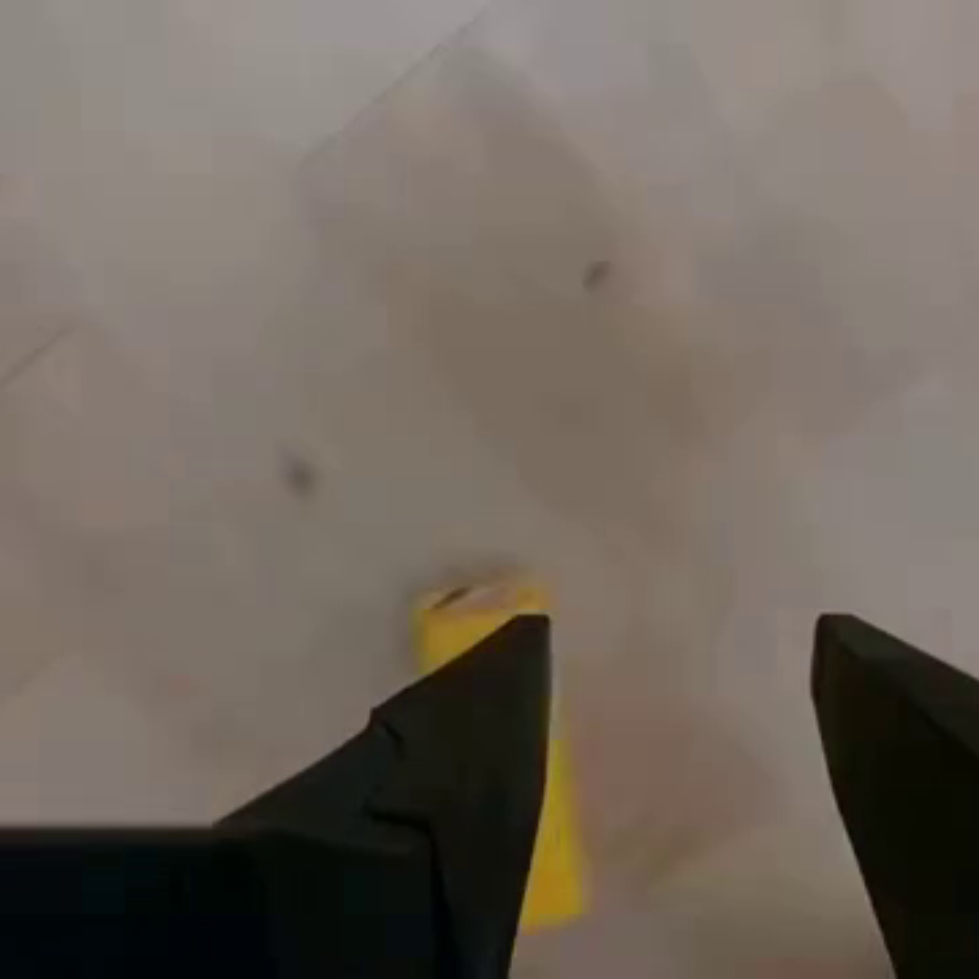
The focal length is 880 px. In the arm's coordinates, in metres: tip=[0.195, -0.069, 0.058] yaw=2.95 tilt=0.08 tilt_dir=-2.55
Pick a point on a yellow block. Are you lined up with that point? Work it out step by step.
Yellow block: pixel (460, 613)
Going straight down, the gripper lands at: (643, 483)
Gap right in the image ≈ -0.036 m
Gap up in the image ≈ -0.023 m
Image right, in the arm's axes = (cos(yaw), sin(yaw)) = (cos(2.95), sin(2.95)) = (-0.982, 0.190)
Image up, in the arm's axes = (-sin(yaw), cos(yaw)) = (-0.190, -0.982)
Move = gap right × image right + gap up × image up = -0.036 × (-0.982, 0.190) + (-0.023) × (-0.190, -0.982) = (0.040, 0.016) m
New position = tip + move = (0.195, -0.069) + (0.040, 0.016) = (0.235, -0.053) m
Length of the move = √(0.040² + 0.016²) = 0.043 m
Lined up (within 0.02 m)? 0.043 ≥ 0.02, so no
